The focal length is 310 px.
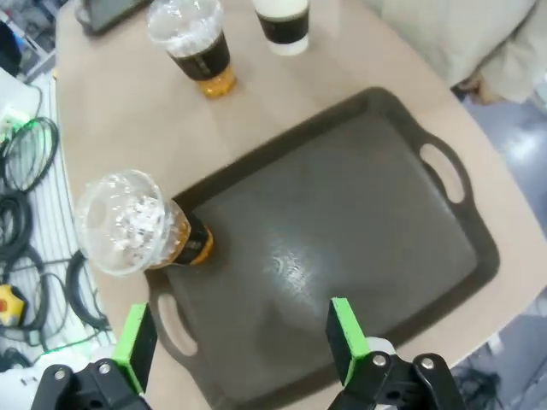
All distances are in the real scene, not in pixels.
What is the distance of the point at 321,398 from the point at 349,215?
218mm

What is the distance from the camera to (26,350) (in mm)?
546

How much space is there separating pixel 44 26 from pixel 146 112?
2.919 metres

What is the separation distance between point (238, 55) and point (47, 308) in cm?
67.7

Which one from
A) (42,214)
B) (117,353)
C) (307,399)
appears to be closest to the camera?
(117,353)

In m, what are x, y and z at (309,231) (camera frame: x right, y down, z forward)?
(0.043, 0.023, 0.366)

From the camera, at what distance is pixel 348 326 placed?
0.349ft

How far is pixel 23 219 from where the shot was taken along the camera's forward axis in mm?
607

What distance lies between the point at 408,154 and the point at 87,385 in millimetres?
393

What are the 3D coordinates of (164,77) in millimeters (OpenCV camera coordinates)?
(-182, -225, 461)

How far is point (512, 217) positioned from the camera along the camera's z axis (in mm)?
330

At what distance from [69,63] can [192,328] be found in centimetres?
62.0

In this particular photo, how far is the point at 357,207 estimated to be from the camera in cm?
36.3

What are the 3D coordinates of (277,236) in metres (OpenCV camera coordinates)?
(0.004, 0.028, 0.371)

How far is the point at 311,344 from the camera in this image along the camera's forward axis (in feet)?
1.106

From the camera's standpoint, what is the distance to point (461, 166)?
1.048 feet

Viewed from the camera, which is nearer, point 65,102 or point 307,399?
point 307,399

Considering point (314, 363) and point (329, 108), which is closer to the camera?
point (314, 363)

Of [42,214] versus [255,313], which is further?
[42,214]

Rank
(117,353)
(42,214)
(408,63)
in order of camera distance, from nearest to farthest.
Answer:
1. (117,353)
2. (408,63)
3. (42,214)

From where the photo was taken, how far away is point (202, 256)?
1.167 feet

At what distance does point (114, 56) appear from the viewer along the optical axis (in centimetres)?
50.1

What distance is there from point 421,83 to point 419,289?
0.289 meters
